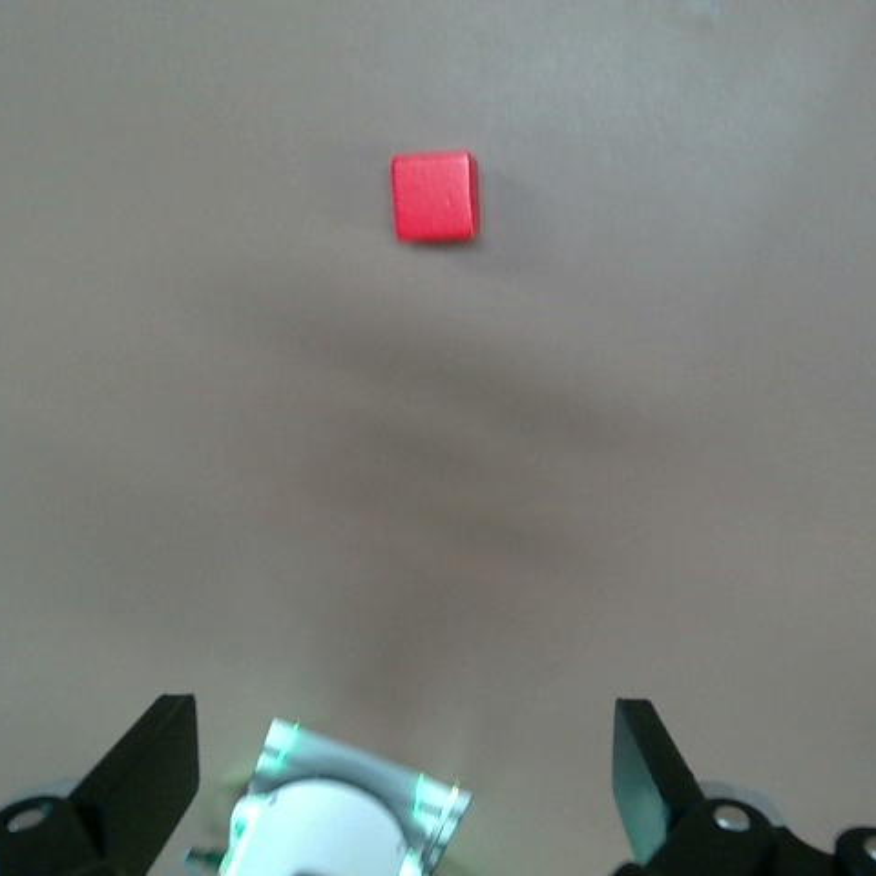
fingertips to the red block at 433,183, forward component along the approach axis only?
276 mm.
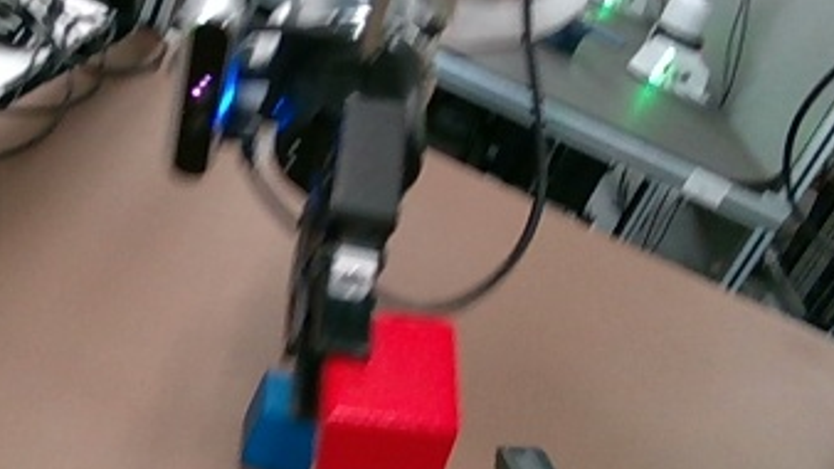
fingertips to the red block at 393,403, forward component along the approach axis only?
275 mm.
